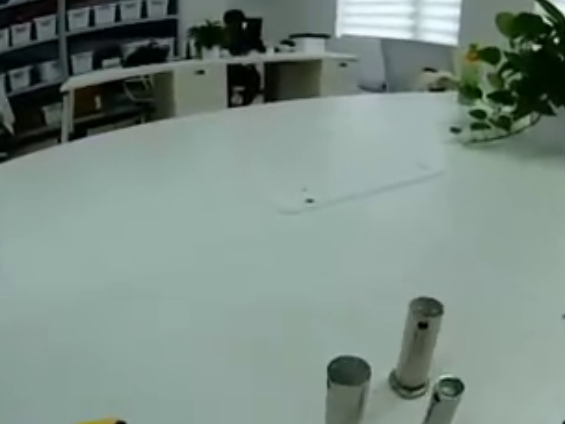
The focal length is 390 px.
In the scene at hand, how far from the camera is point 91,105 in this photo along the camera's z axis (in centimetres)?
427.3

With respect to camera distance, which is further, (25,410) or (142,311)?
(142,311)

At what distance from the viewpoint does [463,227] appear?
1.332 feet

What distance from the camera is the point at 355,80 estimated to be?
3197 millimetres

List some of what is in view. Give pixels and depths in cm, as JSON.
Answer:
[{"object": "pins", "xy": [419, 344], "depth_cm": 19.8}]

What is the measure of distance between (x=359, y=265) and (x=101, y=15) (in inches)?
196.18

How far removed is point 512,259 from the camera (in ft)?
1.139

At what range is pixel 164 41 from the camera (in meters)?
4.545

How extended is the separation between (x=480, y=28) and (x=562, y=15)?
2.145 m

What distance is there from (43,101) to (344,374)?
202.53 inches

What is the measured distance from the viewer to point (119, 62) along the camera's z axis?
436.6 cm

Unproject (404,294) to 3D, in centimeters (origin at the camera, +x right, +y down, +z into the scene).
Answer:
(9.9, 6.7, 30.7)

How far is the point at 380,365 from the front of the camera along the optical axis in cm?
24.0

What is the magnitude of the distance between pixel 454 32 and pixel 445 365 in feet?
10.426

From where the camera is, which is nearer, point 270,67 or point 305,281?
point 305,281

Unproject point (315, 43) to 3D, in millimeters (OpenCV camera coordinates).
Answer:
(268, -1615, 3533)

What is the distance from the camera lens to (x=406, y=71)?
5.265 ft

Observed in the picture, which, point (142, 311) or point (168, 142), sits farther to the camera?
point (168, 142)
